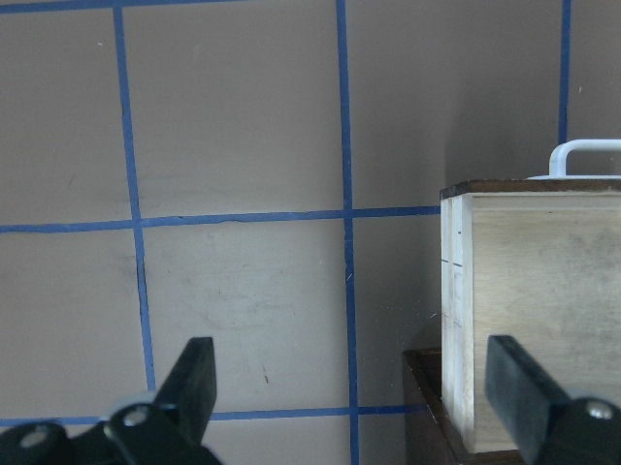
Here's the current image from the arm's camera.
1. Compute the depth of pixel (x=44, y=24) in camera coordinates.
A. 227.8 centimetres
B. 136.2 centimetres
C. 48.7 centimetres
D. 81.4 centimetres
C. 48.7 centimetres
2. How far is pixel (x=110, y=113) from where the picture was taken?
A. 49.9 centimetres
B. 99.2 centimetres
A. 49.9 centimetres
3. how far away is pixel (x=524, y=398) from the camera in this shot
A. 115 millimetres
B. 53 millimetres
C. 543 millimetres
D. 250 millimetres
A. 115 millimetres
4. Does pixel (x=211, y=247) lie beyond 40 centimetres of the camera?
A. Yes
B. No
A. Yes
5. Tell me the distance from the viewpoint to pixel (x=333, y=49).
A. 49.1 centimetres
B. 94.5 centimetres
A. 49.1 centimetres
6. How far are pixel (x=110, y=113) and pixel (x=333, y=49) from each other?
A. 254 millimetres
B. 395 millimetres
A. 254 millimetres
